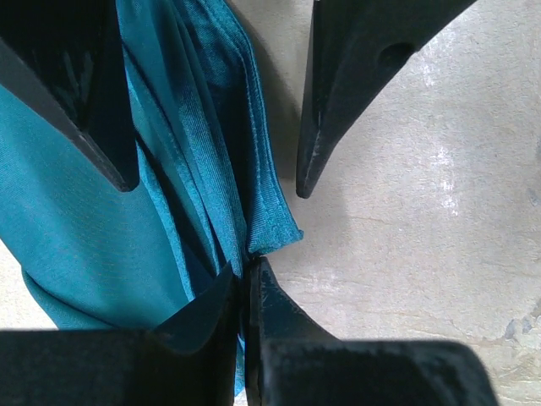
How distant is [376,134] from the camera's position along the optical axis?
161mm

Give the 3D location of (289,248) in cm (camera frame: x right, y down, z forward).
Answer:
(0.9, 2.2, 17.5)

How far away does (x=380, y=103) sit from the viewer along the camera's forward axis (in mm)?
158

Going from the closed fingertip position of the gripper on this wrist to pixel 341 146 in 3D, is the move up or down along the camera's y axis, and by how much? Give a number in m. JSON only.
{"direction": "up", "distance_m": 0.051}

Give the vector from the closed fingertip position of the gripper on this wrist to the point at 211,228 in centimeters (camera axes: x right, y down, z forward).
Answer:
(-1.8, -1.5, 1.5)

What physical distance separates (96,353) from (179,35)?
142 mm

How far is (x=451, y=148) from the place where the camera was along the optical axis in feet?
0.523

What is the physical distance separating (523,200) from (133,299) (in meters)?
0.191

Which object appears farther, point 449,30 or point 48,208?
point 48,208

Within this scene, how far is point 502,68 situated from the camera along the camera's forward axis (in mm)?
151

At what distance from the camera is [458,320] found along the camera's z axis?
17.7 cm

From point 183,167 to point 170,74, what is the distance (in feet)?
0.130

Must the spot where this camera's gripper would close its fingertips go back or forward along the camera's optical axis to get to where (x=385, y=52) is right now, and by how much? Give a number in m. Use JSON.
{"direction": "back", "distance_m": 0.069}

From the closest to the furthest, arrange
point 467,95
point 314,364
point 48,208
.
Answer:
point 314,364
point 467,95
point 48,208

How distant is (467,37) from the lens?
14.9cm

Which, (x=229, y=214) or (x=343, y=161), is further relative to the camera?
(x=343, y=161)

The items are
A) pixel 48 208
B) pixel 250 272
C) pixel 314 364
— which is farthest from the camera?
pixel 48 208

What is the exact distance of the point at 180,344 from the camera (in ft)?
0.235

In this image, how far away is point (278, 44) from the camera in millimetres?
155

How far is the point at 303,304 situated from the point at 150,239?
8.2 cm

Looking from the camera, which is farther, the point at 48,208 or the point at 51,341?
the point at 48,208

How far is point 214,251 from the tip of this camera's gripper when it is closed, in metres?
0.027

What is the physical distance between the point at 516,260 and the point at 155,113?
0.179 meters

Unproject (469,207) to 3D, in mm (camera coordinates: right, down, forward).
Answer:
(90, 2, 164)

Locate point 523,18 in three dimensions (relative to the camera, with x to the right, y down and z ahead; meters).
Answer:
(0.102, -0.075, 0.146)

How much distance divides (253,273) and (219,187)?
0.123 feet

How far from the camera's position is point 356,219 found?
0.170 meters
